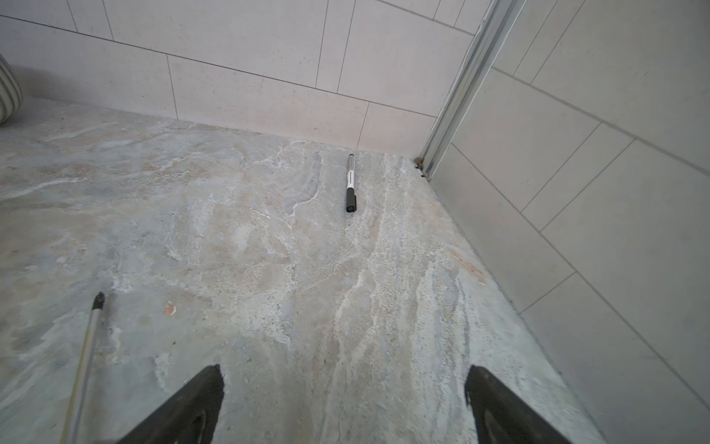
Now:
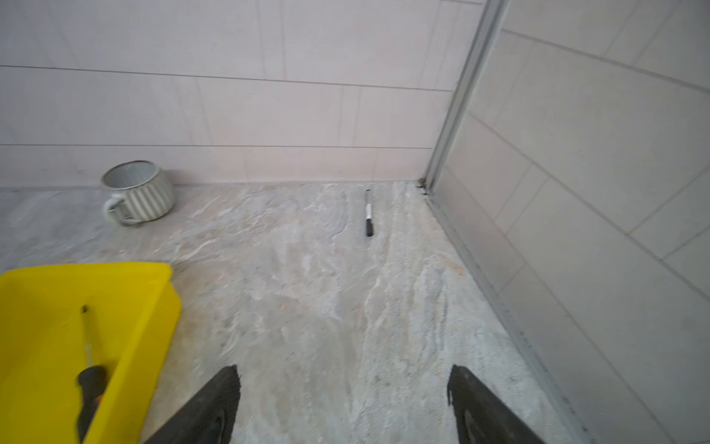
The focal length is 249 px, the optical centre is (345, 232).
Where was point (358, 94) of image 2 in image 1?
[352, 6]
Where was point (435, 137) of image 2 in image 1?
[443, 103]
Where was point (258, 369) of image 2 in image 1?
out of view
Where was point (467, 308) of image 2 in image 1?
[497, 333]
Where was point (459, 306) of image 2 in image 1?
[485, 330]
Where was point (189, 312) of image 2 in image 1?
out of view
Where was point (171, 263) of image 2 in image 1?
out of view
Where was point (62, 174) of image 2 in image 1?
out of view
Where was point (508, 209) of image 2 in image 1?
[551, 193]
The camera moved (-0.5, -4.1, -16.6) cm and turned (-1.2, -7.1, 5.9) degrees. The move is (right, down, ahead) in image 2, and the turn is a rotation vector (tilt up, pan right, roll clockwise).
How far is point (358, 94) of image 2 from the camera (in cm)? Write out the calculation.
Same point in image 1: (352, 6)
Lens distortion: small, but non-square pixels can throw off triangulation
Depth ≈ 50.2 cm
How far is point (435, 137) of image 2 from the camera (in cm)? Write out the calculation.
Same point in image 1: (443, 103)
Lens distortion: small, but non-square pixels can throw off triangulation
Depth ≈ 59.9 cm
